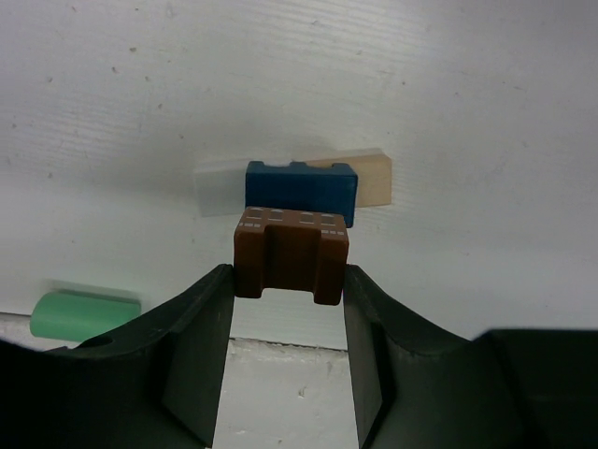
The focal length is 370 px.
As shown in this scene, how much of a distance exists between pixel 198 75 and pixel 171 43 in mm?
22

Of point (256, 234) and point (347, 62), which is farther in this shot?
point (347, 62)

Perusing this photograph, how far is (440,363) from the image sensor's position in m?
0.044

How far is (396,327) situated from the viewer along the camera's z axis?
0.079m

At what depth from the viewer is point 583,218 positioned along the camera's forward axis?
0.270m

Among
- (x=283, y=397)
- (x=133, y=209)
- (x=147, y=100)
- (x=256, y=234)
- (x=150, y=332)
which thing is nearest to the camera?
(x=150, y=332)

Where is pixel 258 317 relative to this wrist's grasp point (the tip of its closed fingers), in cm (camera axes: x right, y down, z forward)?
(-2.8, 4.5, 13.3)

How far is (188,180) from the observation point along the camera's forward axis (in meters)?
0.236

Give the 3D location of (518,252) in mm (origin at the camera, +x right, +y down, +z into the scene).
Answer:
(163, 19, 276)

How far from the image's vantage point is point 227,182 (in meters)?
0.229

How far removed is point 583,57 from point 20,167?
14.16 inches

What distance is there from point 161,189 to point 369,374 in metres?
0.199

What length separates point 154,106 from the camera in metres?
0.217

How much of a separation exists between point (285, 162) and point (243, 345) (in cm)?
14.9

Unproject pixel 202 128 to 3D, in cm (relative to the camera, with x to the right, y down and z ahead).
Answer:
(-6.3, -6.1, 22.5)

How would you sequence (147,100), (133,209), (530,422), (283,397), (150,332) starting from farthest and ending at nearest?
1. (283,397)
2. (133,209)
3. (147,100)
4. (150,332)
5. (530,422)

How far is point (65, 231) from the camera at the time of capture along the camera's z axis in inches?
9.48

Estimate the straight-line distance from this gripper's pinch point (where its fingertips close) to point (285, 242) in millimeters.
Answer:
18

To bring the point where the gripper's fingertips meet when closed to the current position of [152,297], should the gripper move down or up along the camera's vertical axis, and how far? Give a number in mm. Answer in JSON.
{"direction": "down", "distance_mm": 27}

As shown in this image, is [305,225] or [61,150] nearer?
[305,225]

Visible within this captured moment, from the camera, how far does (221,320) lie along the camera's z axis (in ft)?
0.405

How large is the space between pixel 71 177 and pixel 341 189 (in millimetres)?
170

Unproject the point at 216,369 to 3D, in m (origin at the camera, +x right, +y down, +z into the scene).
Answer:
(-0.029, 0.046, 0.117)

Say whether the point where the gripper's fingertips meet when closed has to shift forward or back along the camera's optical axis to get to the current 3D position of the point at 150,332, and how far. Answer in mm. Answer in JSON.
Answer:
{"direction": "back", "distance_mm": 70}

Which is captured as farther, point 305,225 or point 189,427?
point 305,225

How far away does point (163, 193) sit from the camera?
23.8 centimetres

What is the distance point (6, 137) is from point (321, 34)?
19.7 centimetres
